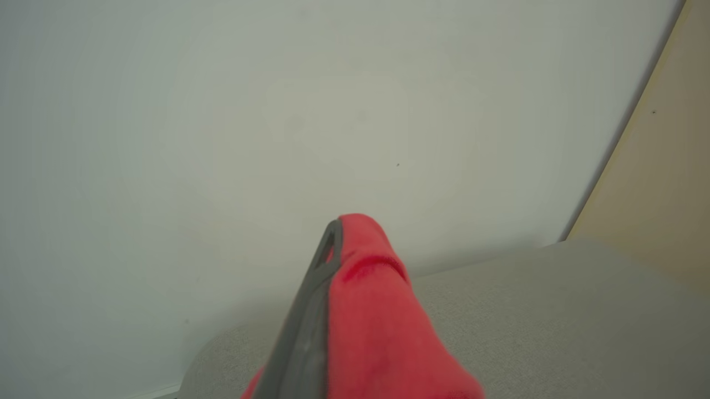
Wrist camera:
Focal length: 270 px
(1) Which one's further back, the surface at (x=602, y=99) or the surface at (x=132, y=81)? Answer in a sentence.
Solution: The surface at (x=602, y=99), it's more distant.
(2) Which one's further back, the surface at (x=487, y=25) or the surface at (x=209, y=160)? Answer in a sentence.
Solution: The surface at (x=487, y=25), it's more distant.
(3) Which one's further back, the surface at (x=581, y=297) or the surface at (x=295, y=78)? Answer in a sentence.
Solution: The surface at (x=581, y=297), it's more distant.
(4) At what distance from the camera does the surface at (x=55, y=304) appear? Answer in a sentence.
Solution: That's 40.0 cm.
